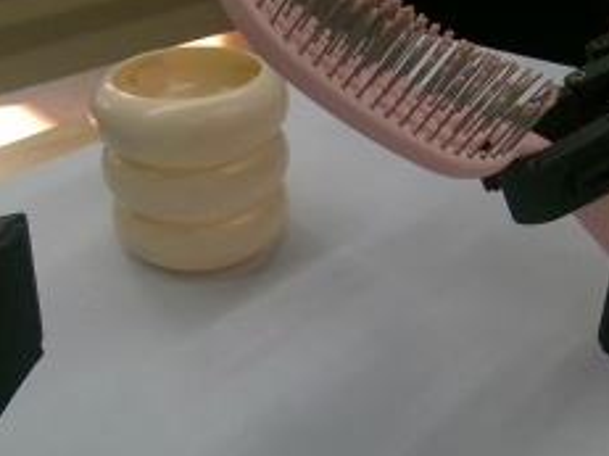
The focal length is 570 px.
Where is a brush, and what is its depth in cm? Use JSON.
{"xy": [359, 54], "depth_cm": 15.7}
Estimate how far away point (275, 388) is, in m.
0.25
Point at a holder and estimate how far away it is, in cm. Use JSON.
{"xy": [191, 159], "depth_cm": 27.2}
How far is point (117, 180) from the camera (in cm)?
29.6
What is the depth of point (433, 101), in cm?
16.7
